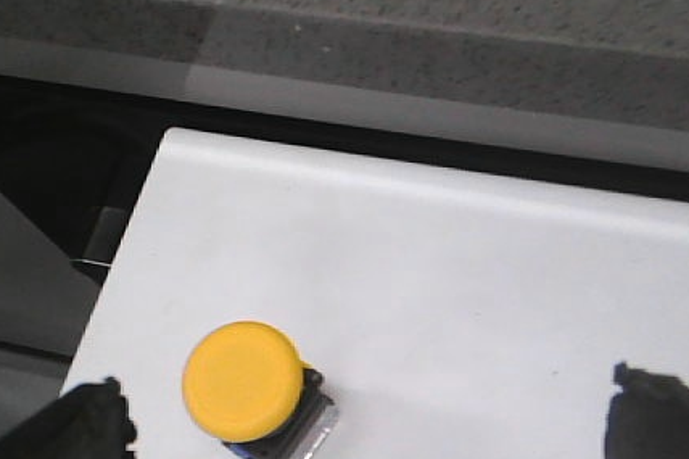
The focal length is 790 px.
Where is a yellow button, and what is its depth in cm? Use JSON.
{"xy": [245, 371], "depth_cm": 24.6}
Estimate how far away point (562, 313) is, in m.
0.320
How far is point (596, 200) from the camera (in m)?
0.342
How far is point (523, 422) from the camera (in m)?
0.302
